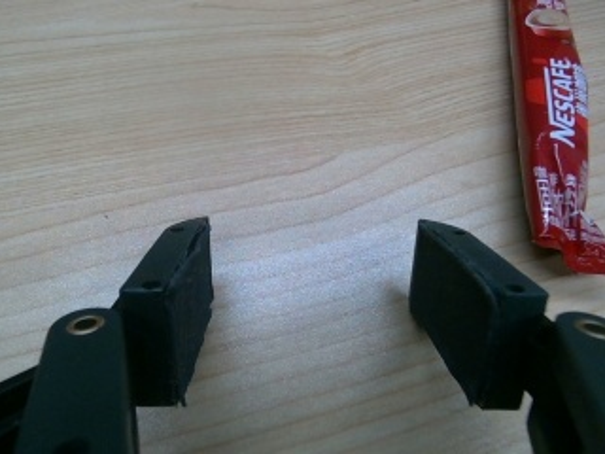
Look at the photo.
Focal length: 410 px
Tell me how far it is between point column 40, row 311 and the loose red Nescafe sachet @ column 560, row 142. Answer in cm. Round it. They're about 15 cm apart.
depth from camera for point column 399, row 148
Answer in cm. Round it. Somewhere near 14 cm.
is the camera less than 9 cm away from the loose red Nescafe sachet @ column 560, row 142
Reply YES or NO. NO.
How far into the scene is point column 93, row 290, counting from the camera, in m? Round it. It's about 0.11 m away.
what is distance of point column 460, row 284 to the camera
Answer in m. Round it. The depth is 0.08 m.
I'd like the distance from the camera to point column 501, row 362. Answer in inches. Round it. About 3 in.
